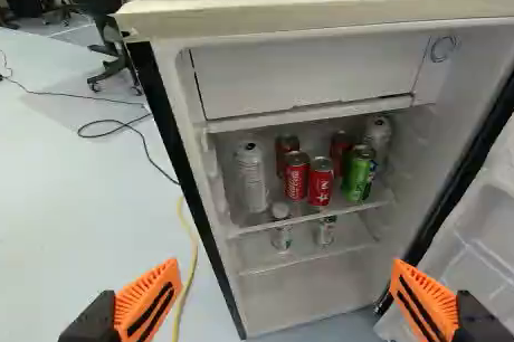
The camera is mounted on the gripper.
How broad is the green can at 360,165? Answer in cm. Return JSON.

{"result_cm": 6.0}

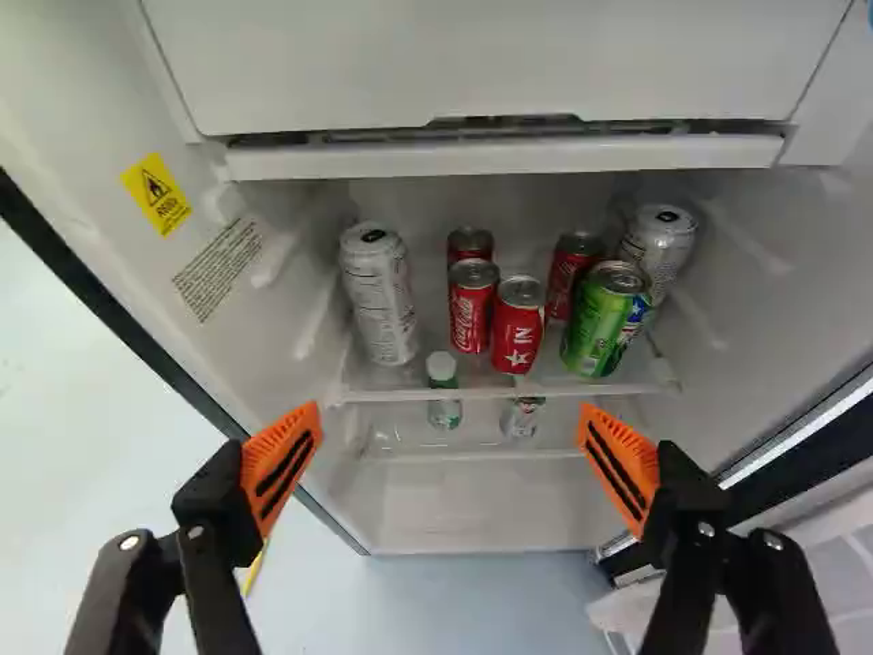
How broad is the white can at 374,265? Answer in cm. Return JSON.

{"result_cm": 6.0}

